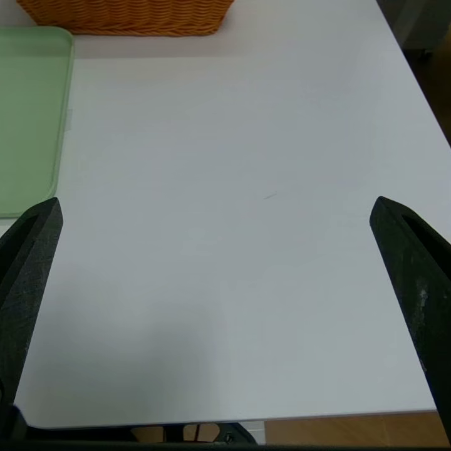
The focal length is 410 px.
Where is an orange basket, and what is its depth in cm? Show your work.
Position in the image: (186, 19)
Edge pixels: (32, 18), (223, 18)
Span in the image = 223 - 32 = 191 px
Actual span: about 22.5 cm
Distance from the camera = focal length * actual span / span in the image = 410 * 22.5 / 191 = 48.3 cm
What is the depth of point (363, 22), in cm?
52.5
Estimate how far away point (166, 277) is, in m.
0.335
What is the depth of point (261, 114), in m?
0.434
